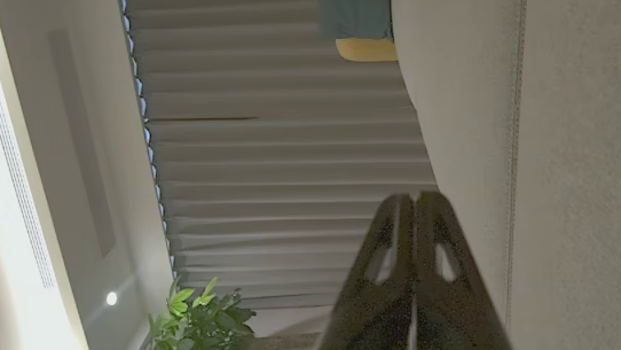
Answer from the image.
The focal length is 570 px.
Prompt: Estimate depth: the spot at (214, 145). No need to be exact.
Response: 4.2 m.

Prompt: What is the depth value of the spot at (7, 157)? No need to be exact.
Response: 3.2 m.

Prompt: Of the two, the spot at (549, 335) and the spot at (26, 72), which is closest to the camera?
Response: The spot at (549, 335).

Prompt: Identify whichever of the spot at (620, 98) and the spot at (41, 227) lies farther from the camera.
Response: The spot at (41, 227).

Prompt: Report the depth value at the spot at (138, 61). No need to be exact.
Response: 4.0 m.

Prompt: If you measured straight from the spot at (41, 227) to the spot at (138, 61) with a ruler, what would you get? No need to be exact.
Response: 1.3 m.

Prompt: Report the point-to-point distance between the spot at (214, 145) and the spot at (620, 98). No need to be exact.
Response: 4.0 m.

